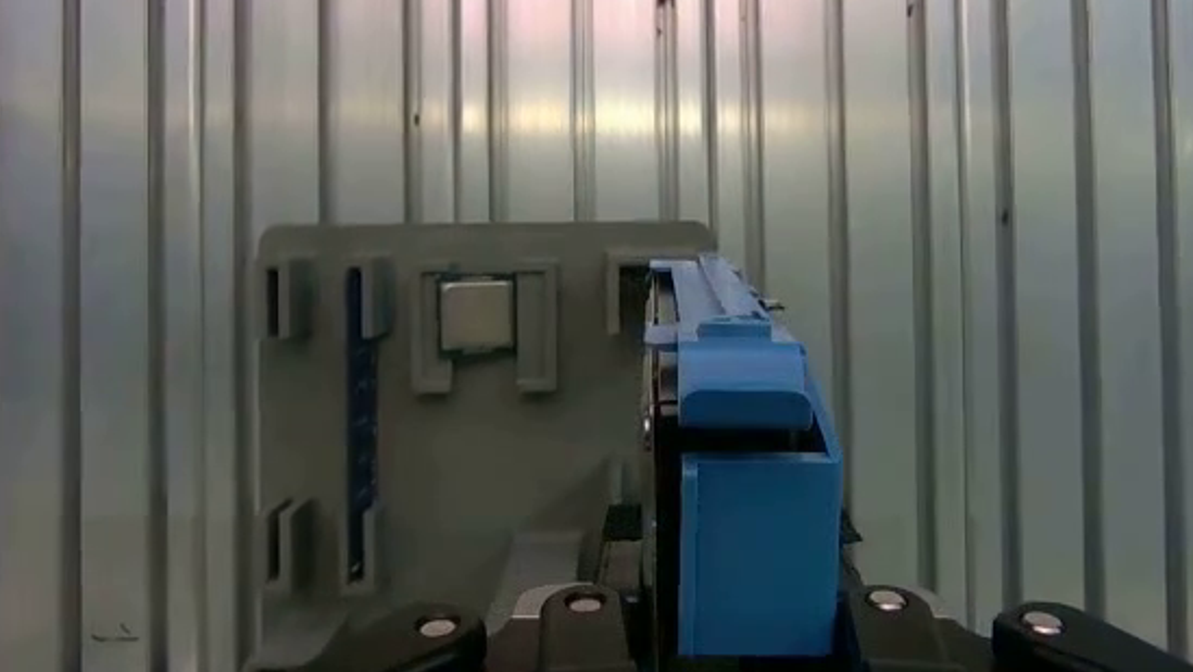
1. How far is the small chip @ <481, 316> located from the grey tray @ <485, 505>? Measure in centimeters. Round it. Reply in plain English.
The vector from the small chip @ <481, 316> to the grey tray @ <485, 505> has a length of 9 cm.
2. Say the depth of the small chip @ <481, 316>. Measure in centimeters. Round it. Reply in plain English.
The small chip @ <481, 316> has a depth from the camera of 39 cm.
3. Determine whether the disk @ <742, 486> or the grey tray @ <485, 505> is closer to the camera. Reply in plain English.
Of the disk @ <742, 486> and the grey tray @ <485, 505>, the shallower in depth is the disk.
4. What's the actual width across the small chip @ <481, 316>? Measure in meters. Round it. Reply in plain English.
For the small chip @ <481, 316>, the width is 0.03 m.
